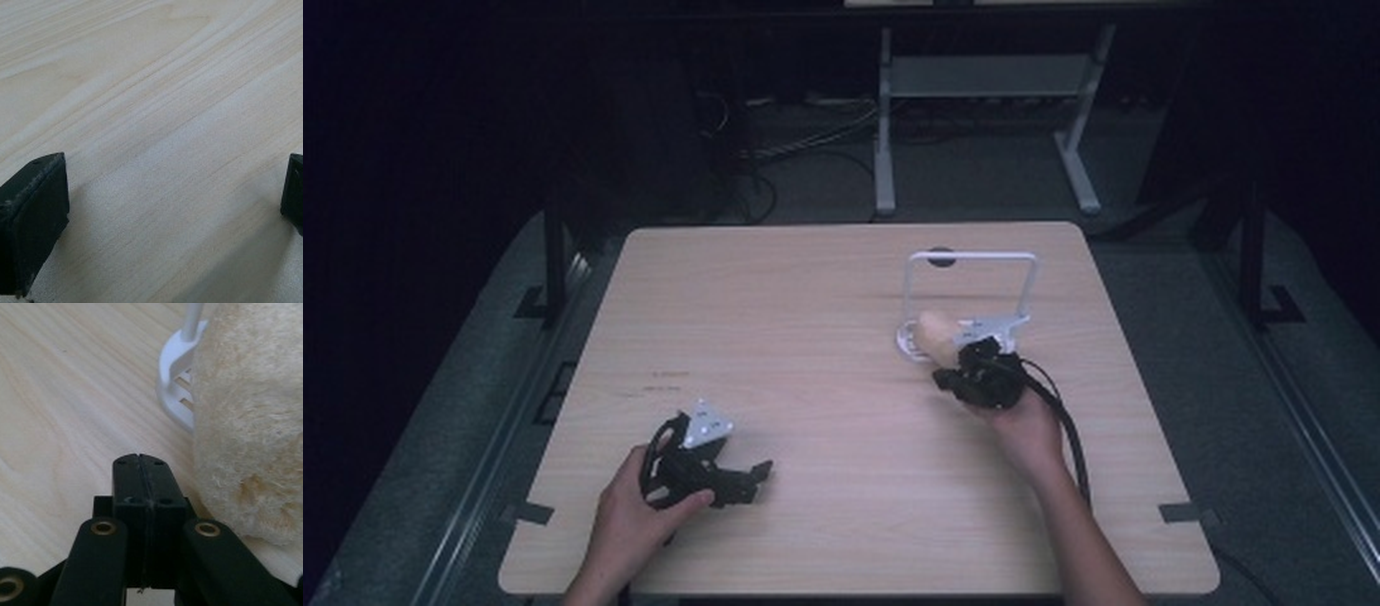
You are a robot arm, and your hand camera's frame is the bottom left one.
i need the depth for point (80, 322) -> 18.4 cm.
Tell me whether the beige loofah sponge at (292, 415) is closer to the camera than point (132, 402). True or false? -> True.
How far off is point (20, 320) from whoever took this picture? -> 18.2 cm.
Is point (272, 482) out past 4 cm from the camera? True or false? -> True.
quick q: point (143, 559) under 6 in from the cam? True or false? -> True.
